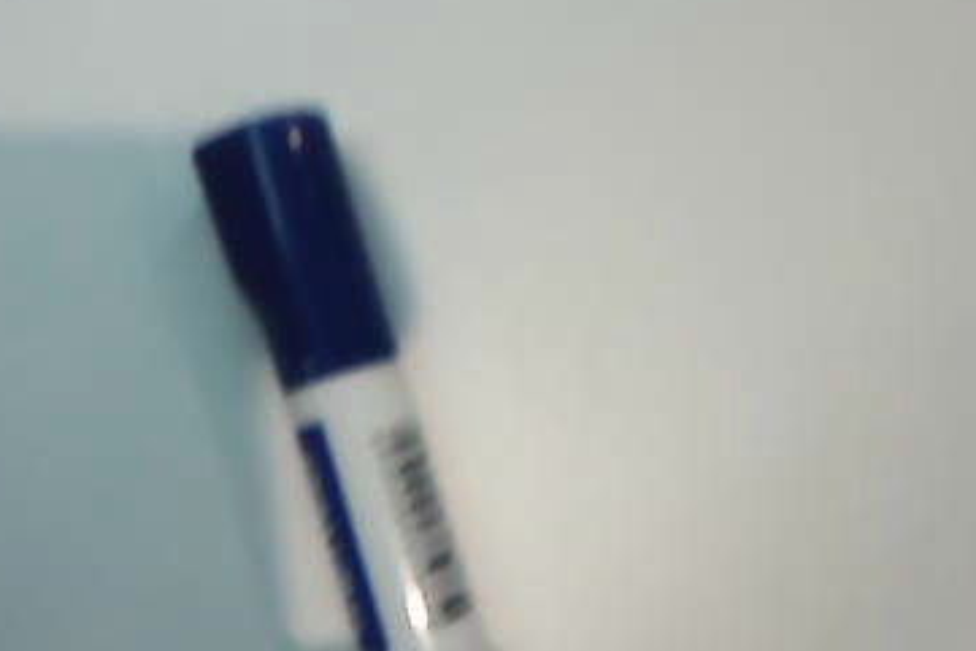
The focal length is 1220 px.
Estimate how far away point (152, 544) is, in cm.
15.4
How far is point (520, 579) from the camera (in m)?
0.161
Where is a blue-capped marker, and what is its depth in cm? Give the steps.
Pixel: (274, 187)
Endpoints: (344, 586), (455, 551)
Span in the image = √((455 - 344)² + (586 - 551)²) = 116 px
Physical span ≈ 1.4 cm
Depth = focal length · physical span / span in the image = 1220 · 1.4 / 116 = 14.7 cm
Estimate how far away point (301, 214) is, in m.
0.144
